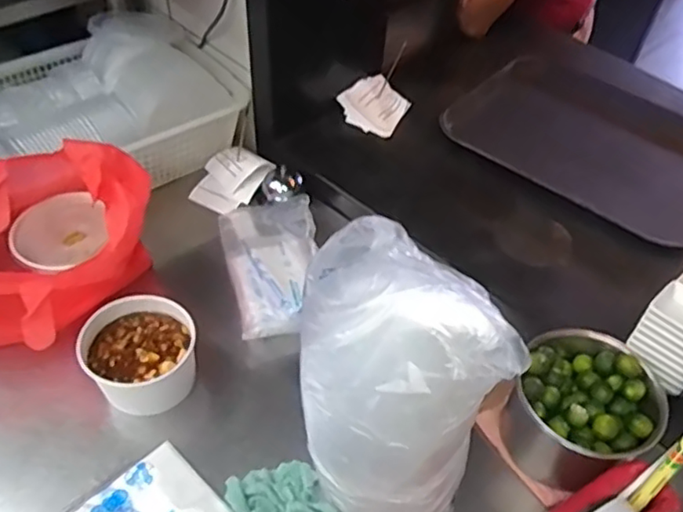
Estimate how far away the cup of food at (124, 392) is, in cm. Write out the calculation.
Endpoints: (136, 294), (136, 416)
True size ≈ 14.0 cm
Apparent size = 416 - 294 = 122 px
Focal length ≈ 610 px
Distance from the camera = focal length × true size / apparent size = 610 × 14.0 / 122 = 70.0 cm
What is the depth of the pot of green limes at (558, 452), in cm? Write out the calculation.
Endpoints: (499, 410), (668, 410)
True size ≈ 18.8 cm
Apparent size = 668 - 499 = 169 px
Distance from the camera = focal length × true size / apparent size = 610 × 18.8 / 169 = 67.9 cm
